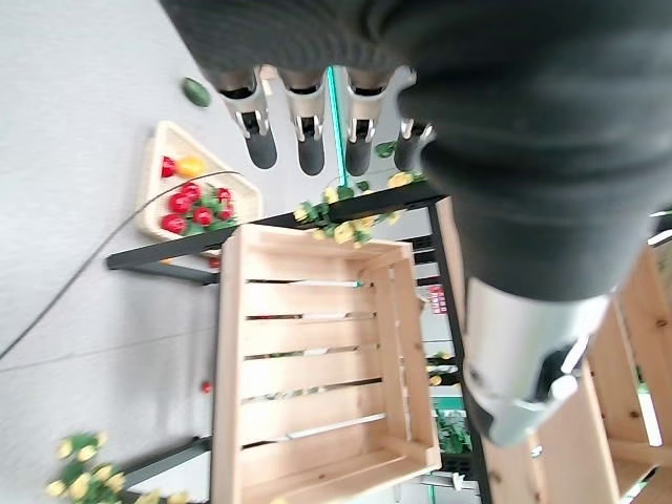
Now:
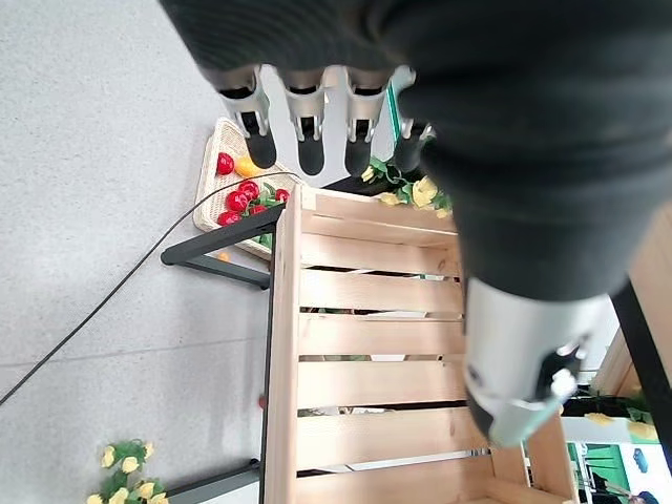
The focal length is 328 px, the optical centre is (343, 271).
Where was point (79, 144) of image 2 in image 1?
[17, 154]
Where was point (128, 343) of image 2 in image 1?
[76, 346]
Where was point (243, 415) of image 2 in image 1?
[186, 400]
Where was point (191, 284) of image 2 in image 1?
[135, 286]
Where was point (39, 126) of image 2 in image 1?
out of view
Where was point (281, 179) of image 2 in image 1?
[223, 178]
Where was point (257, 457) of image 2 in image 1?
[200, 435]
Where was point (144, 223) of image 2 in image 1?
[86, 230]
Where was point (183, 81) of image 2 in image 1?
[121, 79]
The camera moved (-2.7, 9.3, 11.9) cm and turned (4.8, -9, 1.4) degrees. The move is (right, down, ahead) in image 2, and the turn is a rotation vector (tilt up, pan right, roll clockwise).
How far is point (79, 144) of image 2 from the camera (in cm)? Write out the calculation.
Match in image 1: (17, 154)
Lens distortion: small
Corrected for the turn = (17, 154) rotated by (-4.8, 9, -1.4) degrees = (110, 203)
Disparity in y = 203 - 144 = 59 px
Pixels from centre = 203 - 271 = -68 px
Depth = (focal length · move down - pixels from centre · move ahead) / disparity = (328 · 9.3 - (-68) · 11.9) / 59 = (3050.4 - (-809.2)) / 59 = 3859.6 / 59 = 65.4 cm
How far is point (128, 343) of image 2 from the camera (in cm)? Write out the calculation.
Match in image 1: (76, 346)
Lens distortion: small
Corrected for the turn = (76, 346) rotated by (-4.8, 9, -1.4) degrees = (150, 372)
Disparity in y = 372 - 343 = 29 px
Pixels from centre = 372 - 271 = 101 px
Depth = (focal length · move down - pixels from centre · move ahead) / disparity = (328 · 9.3 - 101 · 11.9) / 29 = (3050.4 - 1201.9) / 29 = 1848.5 / 29 = 63.7 cm
